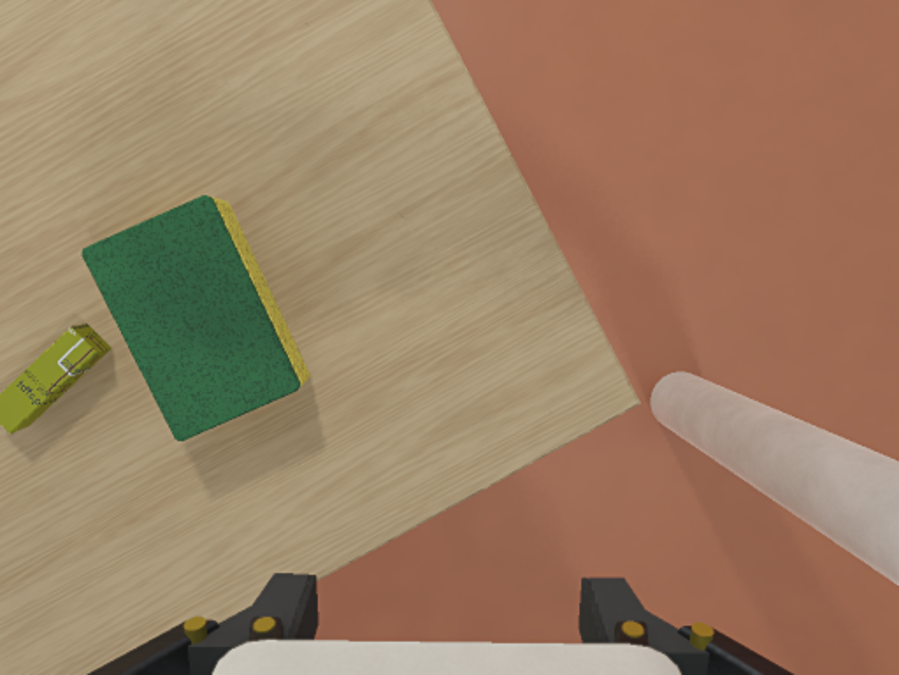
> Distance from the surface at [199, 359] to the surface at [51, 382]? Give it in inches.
3.4
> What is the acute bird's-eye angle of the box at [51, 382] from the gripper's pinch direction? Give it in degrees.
43
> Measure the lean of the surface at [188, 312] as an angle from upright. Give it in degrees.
90
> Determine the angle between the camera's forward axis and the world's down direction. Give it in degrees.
7
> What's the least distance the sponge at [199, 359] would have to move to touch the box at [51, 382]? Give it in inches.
0.9
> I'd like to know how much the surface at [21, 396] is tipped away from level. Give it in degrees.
0
